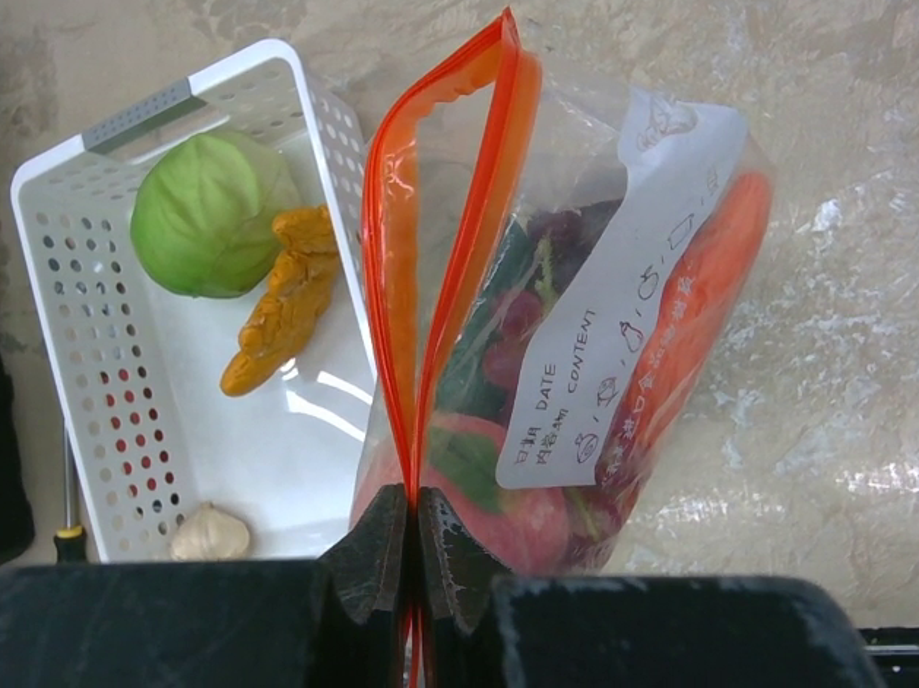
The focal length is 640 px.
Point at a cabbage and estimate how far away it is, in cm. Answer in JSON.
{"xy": [216, 190], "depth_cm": 32.9}
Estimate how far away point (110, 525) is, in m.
0.387
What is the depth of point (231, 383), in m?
0.364
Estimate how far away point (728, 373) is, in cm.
32.8
